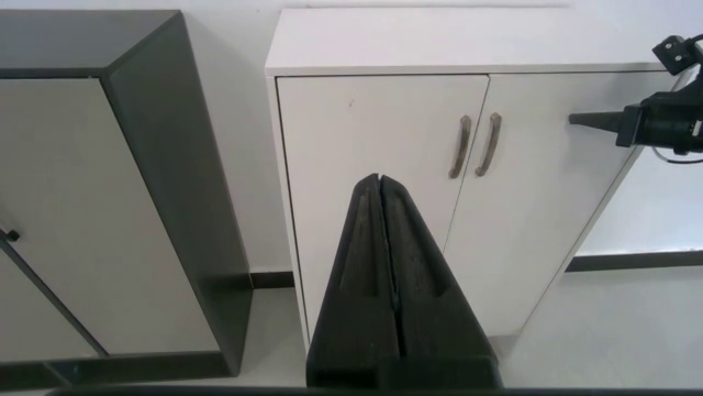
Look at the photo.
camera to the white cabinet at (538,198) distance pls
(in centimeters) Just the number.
53.0
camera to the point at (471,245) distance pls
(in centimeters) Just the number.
59.1
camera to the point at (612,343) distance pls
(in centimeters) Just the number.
95.5
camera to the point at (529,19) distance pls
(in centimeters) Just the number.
55.7
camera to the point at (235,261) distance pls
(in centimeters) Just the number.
86.3
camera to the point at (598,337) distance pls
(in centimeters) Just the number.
96.5
